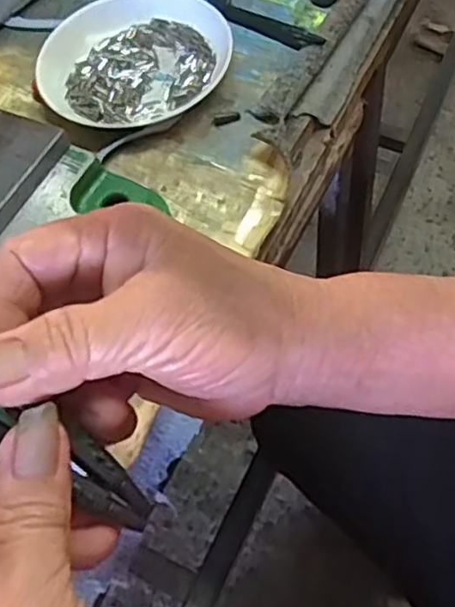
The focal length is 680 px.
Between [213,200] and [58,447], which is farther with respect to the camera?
[213,200]

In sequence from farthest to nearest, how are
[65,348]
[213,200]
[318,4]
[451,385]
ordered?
[318,4]
[213,200]
[451,385]
[65,348]

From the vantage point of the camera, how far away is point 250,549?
2.681 ft

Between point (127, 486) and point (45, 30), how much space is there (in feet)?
1.104

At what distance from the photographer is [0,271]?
0.722 feet

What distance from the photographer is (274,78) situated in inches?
15.94

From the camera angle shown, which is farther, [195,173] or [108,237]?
[195,173]

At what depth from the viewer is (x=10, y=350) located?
208 mm

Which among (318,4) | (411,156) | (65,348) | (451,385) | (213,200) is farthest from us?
(411,156)

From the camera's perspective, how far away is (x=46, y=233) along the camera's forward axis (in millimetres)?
224

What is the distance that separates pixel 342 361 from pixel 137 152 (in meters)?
0.207

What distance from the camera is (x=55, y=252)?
8.75 inches

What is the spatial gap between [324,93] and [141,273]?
23.7 centimetres

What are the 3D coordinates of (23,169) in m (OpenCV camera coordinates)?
(-0.097, -0.065, 0.332)

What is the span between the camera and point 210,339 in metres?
0.211

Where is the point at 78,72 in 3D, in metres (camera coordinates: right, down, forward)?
(-0.094, -0.145, 0.420)

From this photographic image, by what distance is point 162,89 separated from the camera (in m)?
0.409

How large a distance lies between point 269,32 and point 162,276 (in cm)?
27.5

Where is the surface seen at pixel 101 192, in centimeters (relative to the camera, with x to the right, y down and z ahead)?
(-6.4, -5.7, 35.1)

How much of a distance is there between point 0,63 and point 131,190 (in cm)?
16.2

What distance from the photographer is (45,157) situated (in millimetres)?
335
